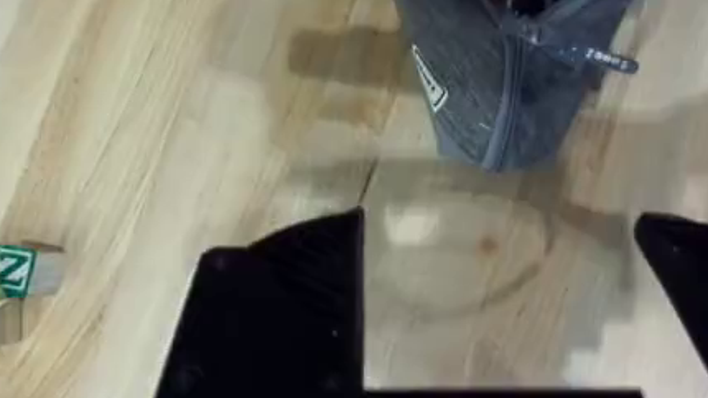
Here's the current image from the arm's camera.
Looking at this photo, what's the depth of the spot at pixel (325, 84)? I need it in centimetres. The distance from the camera to the spot at pixel (325, 84) is 39.4 cm.
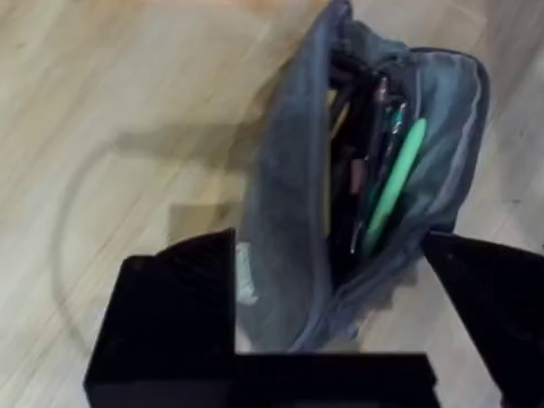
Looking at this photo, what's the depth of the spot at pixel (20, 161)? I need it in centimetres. The distance from the camera to the spot at pixel (20, 161) is 28.9 cm.
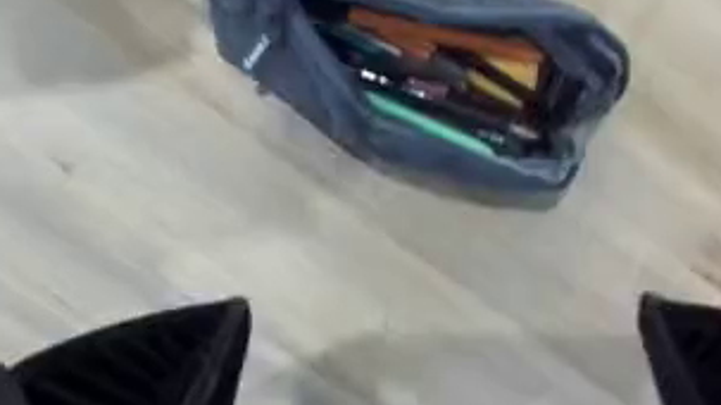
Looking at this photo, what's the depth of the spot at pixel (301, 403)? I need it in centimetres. The distance from the camera to the spot at pixel (301, 403) is 50.2 cm.
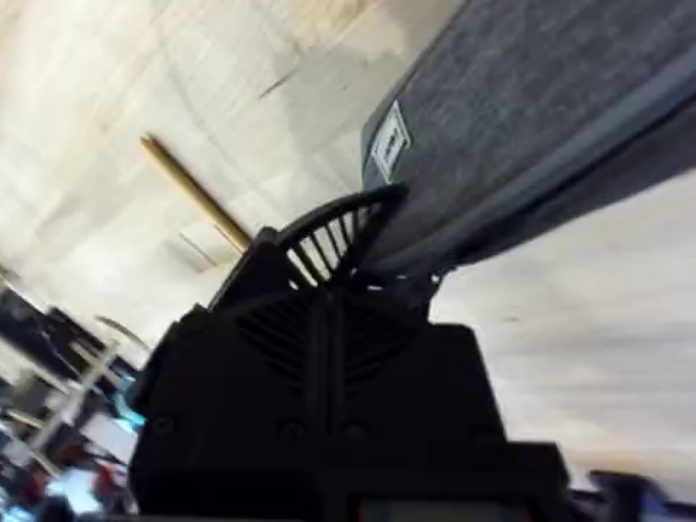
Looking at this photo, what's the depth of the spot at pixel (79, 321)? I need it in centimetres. The distance from the camera to the spot at pixel (79, 321) is 87.0 cm.
